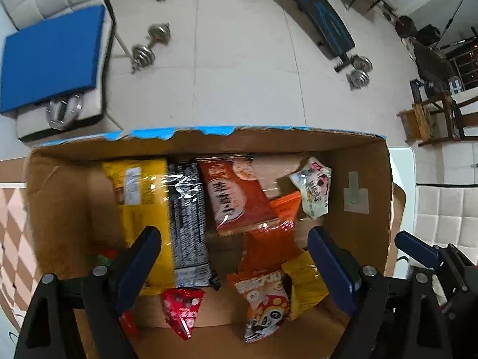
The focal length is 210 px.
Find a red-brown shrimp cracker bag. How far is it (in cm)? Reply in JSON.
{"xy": [235, 197], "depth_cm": 20.1}
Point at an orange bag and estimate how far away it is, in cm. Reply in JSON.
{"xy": [276, 237], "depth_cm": 20.9}
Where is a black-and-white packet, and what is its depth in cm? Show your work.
Position in the image: (186, 221)
Edges: (169, 226), (205, 223)
Apparent size = sqrt((205 - 169)^2 + (226 - 223)^2) = 36 px
Physical size: about 3.7 cm
Depth = focal length * physical size / apparent size = 210 * 3.7 / 36 = 21.6 cm
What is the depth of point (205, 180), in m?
0.211
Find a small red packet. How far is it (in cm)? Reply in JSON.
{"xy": [181, 310], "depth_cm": 19.0}
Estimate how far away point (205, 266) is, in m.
0.208
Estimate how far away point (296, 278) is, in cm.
21.7
